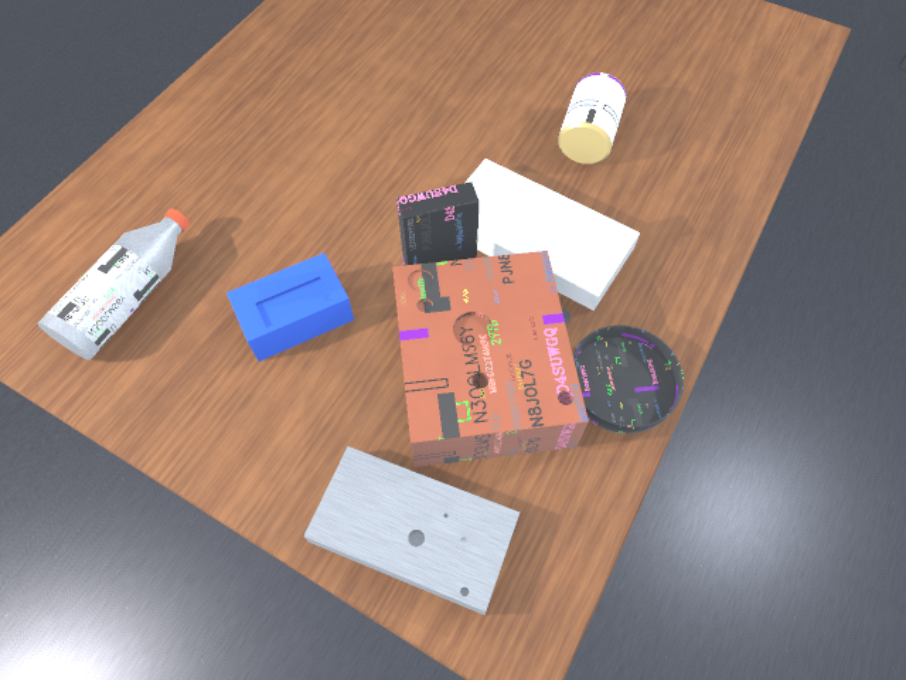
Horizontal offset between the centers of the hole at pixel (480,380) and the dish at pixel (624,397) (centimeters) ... 17 cm
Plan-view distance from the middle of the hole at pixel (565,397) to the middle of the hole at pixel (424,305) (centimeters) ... 19 cm
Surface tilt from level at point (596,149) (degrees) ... 90°
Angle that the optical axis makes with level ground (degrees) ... 61°
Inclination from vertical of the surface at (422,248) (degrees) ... 0°
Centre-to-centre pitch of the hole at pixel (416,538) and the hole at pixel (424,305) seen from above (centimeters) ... 24 cm
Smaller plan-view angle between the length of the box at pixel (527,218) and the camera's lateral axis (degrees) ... 33°
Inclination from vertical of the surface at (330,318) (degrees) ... 0°
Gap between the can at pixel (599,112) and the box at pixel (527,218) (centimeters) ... 8 cm
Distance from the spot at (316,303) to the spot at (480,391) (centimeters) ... 23 cm
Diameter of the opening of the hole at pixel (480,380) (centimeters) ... 2 cm
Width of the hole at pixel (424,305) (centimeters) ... 2 cm
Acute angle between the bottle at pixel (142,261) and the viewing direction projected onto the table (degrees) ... 28°
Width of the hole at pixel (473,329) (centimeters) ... 5 cm
